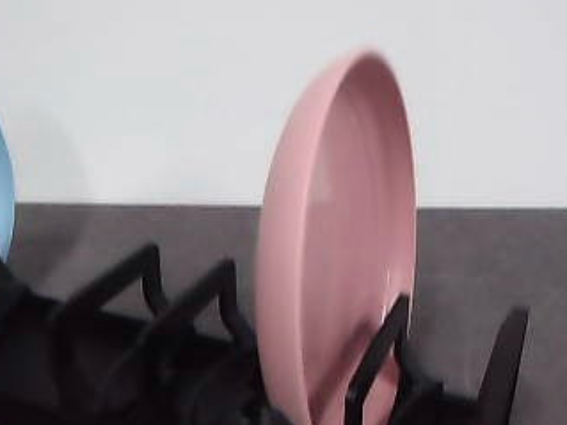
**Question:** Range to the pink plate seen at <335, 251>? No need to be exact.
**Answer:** approximately 41 cm

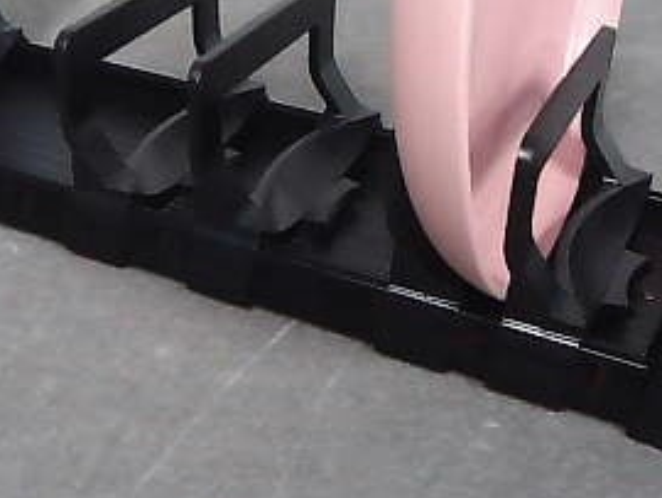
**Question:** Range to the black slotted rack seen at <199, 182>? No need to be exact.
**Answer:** approximately 36 cm

